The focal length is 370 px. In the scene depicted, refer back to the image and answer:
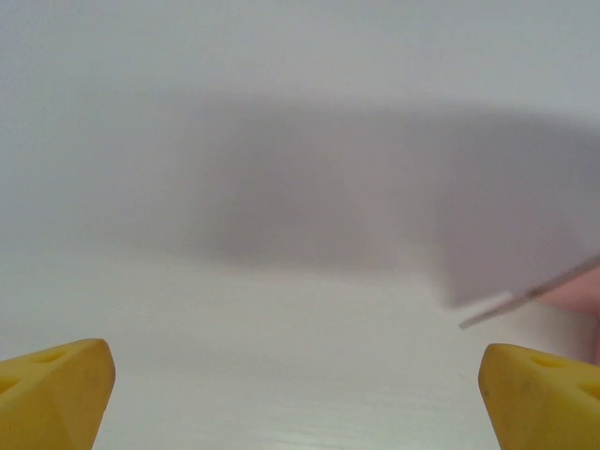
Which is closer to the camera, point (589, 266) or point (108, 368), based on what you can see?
point (108, 368)

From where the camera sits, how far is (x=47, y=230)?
0.191m

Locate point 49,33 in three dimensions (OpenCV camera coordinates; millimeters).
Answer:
(-140, -109, 206)

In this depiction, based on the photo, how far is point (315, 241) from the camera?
0.633 feet

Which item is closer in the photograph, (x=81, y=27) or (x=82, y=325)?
(x=82, y=325)

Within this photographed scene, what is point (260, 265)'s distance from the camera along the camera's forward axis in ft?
0.625

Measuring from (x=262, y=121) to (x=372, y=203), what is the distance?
2.94 inches

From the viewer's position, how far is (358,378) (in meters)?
0.183

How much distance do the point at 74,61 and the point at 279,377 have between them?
0.673ft

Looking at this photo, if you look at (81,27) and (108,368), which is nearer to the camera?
(108,368)

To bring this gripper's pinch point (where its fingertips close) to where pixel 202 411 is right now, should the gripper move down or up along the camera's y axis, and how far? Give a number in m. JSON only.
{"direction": "down", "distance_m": 0.057}

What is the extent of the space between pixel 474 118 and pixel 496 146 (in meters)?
0.020

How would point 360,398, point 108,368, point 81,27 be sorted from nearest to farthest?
point 108,368 → point 360,398 → point 81,27

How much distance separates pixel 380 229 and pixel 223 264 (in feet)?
0.276

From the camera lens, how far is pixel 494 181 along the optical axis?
0.652 ft

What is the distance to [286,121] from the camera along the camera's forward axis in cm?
20.2

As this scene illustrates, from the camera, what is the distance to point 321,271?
0.191m

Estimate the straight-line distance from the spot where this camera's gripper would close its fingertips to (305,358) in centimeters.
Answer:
9.7

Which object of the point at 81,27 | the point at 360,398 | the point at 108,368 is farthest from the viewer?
the point at 81,27

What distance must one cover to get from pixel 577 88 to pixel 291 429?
0.242 m

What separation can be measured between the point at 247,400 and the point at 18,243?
144 mm

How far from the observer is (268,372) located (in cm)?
18.3

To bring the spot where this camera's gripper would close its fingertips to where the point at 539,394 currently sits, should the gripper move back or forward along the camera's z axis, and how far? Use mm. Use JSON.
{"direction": "back", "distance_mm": 20}

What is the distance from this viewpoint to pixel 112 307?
0.186m

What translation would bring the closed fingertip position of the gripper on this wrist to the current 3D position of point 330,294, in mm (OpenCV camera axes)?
(15, 1, 96)

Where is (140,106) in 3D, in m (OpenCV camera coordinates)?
(-0.086, -0.065, 0.201)

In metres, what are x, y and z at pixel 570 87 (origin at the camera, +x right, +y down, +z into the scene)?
(0.156, -0.078, 0.207)
